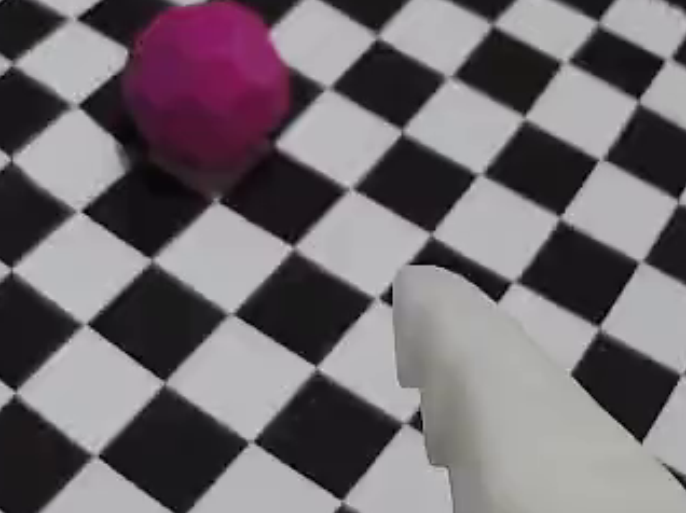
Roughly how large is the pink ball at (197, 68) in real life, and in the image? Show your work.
Physical span: about 3.4 cm
Endpoints: (169, 9), (242, 163)
Apparent span = sqrt((242 - 169)^2 + (163 - 9)^2) = 170 px
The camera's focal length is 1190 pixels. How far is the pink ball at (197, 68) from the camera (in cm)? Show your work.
Distance = focal length * physical span / apparent span = 1190 * 3.4 / 170 = 23.8 cm
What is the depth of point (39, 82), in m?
0.264
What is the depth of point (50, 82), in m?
0.265
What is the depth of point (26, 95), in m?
0.261
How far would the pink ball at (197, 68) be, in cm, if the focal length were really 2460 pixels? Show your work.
Distance = focal length * physical span / apparent span = 2460 * 3.4 / 170 = 49.2 cm
